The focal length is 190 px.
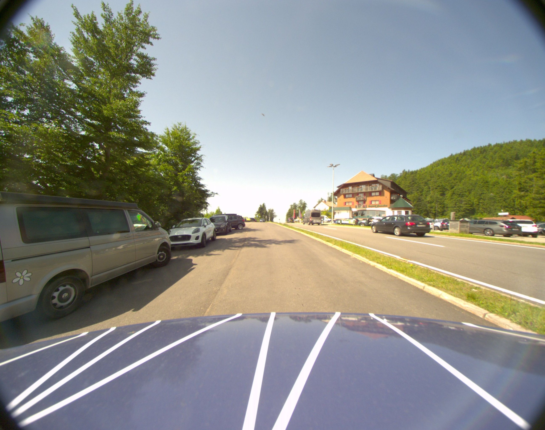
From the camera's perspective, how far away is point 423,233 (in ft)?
36.0

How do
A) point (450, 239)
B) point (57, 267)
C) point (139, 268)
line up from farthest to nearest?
1. point (450, 239)
2. point (139, 268)
3. point (57, 267)

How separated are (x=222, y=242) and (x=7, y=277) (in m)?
9.65

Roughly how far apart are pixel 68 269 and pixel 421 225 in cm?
1434

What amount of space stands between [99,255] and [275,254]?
5.37 m

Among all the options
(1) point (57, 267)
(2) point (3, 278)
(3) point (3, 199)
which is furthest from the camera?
(3) point (3, 199)

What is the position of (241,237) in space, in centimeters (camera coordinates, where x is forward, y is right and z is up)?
(1418, -238, -149)

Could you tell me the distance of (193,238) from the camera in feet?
29.5

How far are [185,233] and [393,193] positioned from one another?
73.4m

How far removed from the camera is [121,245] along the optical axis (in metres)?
4.46

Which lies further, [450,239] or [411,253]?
[450,239]

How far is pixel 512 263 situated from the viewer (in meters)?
5.90

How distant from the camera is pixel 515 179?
46.6 meters

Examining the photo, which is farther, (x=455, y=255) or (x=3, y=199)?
(x=455, y=255)

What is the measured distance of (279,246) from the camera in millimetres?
9692

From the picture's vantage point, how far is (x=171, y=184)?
44.9ft

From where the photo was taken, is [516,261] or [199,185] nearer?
[516,261]

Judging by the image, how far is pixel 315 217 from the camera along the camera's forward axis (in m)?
31.8

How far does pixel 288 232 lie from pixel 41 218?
49.5 ft

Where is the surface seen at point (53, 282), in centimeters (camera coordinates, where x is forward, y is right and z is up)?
(298, -342, -101)

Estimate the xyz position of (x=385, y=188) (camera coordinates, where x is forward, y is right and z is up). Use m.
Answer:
(64.11, 37.42, 9.52)

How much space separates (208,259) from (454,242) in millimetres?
12668

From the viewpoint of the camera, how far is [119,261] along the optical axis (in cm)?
436
